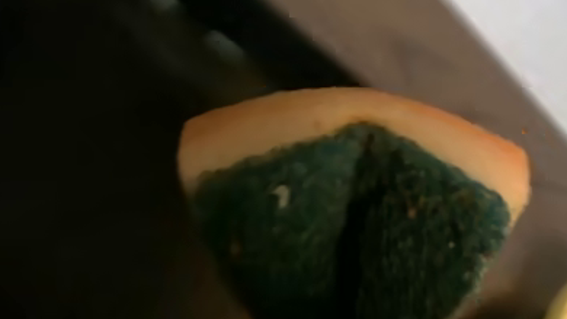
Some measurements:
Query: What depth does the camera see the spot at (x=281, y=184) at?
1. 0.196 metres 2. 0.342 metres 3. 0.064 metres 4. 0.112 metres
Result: 3
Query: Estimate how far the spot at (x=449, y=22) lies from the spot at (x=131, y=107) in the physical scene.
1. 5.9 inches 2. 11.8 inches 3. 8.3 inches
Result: 2
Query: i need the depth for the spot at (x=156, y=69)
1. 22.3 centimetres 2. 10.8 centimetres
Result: 1
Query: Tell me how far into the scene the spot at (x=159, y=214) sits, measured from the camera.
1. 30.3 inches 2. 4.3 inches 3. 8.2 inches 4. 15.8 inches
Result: 3
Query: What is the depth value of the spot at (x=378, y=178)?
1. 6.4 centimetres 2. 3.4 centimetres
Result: 1
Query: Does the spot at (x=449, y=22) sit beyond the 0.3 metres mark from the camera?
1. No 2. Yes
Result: 2
